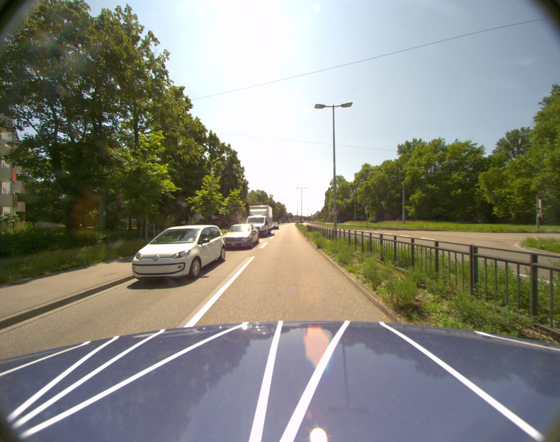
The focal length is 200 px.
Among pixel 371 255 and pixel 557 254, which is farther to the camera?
pixel 557 254

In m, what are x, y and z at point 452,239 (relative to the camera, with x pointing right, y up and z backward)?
(13.07, -1.26, -14.97)

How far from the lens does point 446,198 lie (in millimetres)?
49004

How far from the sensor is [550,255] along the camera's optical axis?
28.1 ft

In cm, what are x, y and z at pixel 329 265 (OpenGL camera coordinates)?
(170, -150, -694)

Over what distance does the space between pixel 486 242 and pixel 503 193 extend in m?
32.2

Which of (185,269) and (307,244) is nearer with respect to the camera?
(185,269)

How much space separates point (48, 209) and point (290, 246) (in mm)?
59203

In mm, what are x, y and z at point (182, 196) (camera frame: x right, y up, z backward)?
(-11200, 2990, -22382)

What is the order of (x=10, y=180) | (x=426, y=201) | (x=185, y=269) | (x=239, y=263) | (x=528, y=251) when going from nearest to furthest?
1. (x=185, y=269)
2. (x=239, y=263)
3. (x=528, y=251)
4. (x=10, y=180)
5. (x=426, y=201)

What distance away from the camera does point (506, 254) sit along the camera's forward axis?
939cm

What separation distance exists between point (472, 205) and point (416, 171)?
19165mm

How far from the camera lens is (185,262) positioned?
5060 millimetres

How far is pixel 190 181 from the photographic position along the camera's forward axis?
22.8 m

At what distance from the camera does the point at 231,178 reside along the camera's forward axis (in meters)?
36.5

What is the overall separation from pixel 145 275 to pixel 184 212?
2342 centimetres

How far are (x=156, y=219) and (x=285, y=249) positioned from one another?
14978 mm

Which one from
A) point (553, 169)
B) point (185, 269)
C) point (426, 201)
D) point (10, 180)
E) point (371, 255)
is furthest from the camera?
point (426, 201)

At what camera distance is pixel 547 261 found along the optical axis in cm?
780

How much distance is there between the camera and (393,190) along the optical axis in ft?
195

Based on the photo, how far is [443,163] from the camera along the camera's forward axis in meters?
57.9

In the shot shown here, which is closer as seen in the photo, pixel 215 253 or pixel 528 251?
pixel 215 253

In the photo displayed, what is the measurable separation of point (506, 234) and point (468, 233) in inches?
102
